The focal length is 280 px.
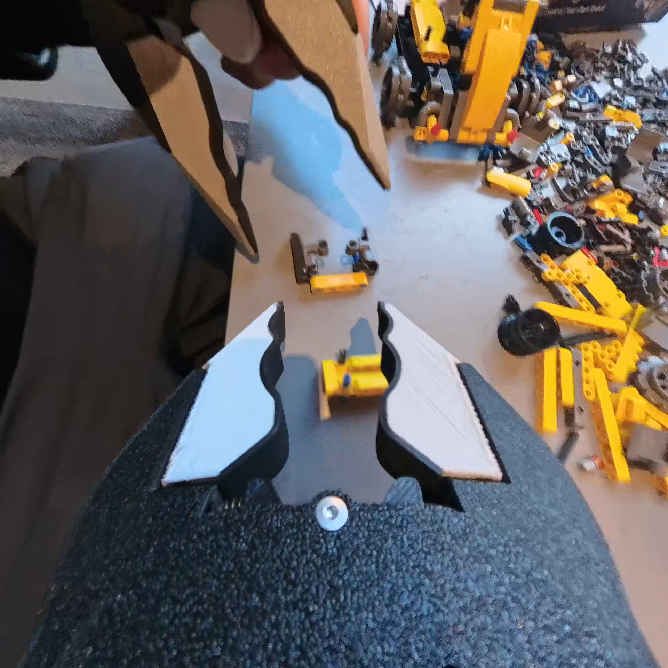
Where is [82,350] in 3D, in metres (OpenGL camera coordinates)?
(-0.214, -0.014, -0.238)

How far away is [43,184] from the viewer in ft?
0.92

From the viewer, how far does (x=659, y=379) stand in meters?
0.20

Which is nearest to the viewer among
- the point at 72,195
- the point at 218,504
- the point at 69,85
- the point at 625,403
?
the point at 218,504

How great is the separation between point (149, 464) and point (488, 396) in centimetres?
9.0

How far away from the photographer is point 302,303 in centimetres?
19.0

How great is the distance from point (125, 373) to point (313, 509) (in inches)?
10.52

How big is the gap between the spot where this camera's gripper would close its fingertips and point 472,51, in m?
0.21

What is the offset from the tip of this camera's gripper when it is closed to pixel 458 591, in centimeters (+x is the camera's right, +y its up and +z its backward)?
(1.9, -5.3, 11.0)

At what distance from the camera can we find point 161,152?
0.990ft

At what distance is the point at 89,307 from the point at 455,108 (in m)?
0.35

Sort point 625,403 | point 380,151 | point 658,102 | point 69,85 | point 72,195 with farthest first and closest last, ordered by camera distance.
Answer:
point 69,85
point 658,102
point 72,195
point 625,403
point 380,151

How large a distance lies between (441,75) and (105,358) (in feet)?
1.18

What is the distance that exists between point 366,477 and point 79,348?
0.26m

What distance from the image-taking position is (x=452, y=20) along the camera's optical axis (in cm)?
21.9

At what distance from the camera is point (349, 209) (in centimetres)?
21.7

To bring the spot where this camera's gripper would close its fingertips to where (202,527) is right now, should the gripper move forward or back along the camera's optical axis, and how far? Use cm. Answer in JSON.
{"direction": "back", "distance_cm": 10.3}

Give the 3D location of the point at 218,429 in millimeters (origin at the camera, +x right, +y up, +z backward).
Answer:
(-29, -24, -71)

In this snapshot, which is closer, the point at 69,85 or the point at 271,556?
the point at 271,556

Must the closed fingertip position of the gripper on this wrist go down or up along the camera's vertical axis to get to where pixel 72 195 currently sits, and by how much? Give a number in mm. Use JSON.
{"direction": "up", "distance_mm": 119}

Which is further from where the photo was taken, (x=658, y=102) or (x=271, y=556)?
(x=658, y=102)

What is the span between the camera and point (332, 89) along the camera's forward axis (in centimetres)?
12.9

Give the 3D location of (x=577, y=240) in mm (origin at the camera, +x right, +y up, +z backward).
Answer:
(185, 71, -214)

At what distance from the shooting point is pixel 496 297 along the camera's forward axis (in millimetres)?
210

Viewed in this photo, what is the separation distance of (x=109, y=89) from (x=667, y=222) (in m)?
1.64

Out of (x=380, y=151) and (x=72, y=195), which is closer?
(x=380, y=151)

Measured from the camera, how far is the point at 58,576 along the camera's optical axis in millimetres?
196
